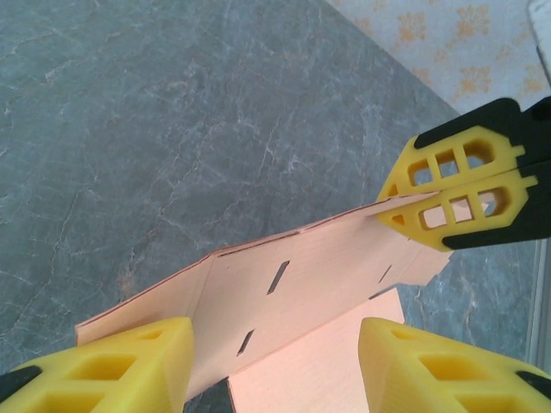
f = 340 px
### Tell me if the tool tip is pointed at the slotted strip located at column 293, row 275 with no more than 1.1 centimetres of miss. Format: JSON
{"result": false}

### Fingertips to the card located at column 275, row 357, what's the distance in cm? Format: JSON
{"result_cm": 12.4}

### If the end effector travels 2 centimetres straight along where it's pointed, does it stop short of the slotted strip located at column 293, row 275? Format: JSON
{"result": true}

